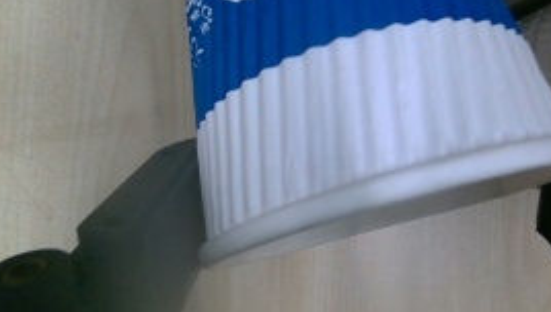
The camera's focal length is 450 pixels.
Q: Can you tell how far the surface at (70, 60) is from the camera in centimeters? Digits only.
A: 17
Q: Can you tell how far the surface at (311, 302) is from the camera in centimeters? Digits only.
A: 18
Q: Can you tell how far the surface at (414, 292) is from the camera in centimeters? Digits only.
A: 18
Q: Can you tell how far the surface at (136, 210) is from the camera in centimeters? Digits only.
A: 7
Q: Can you tell how far the surface at (451, 282) is from the camera in centimeters? Digits only.
A: 18
Q: Can you tell how far the surface at (81, 154) is from the camera in centimeters? Digits only.
A: 18
Q: camera to the surface at (40, 23) distance pls
I need it in centimeters. Digits only.
A: 17
